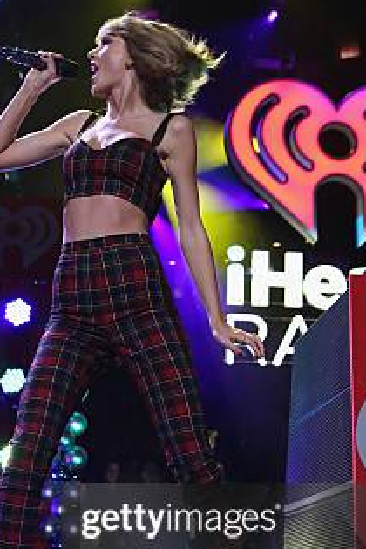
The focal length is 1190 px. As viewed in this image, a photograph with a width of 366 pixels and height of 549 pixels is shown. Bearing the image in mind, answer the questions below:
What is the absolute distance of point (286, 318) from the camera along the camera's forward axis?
9.59 metres

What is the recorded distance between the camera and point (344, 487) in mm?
3613

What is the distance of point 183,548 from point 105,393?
19.7ft

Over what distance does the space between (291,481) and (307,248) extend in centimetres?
550

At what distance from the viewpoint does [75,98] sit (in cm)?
1021

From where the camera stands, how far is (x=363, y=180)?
9.68m

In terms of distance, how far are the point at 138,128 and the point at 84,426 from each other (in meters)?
5.74

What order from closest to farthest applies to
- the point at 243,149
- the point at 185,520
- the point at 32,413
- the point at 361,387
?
1. the point at 32,413
2. the point at 185,520
3. the point at 361,387
4. the point at 243,149

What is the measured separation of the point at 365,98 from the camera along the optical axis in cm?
976

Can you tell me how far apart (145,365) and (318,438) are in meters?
1.64

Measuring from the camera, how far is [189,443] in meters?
2.56

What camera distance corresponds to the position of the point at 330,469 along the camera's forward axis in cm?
384

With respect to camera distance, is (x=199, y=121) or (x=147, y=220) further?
(x=199, y=121)

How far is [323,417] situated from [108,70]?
164cm

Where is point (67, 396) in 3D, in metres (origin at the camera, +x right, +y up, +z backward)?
(-0.25, -0.27, -2.59)

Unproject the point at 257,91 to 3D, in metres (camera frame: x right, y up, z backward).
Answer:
(0.59, 1.47, -9.69)

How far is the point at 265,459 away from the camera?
9.51 metres

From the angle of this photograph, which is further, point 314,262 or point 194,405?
point 314,262

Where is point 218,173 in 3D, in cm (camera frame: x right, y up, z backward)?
(31, 87, -1031)

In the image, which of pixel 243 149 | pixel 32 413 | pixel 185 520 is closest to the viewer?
pixel 32 413

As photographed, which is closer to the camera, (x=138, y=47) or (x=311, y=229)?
(x=138, y=47)

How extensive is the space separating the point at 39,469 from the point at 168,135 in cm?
84

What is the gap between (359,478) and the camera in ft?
11.4
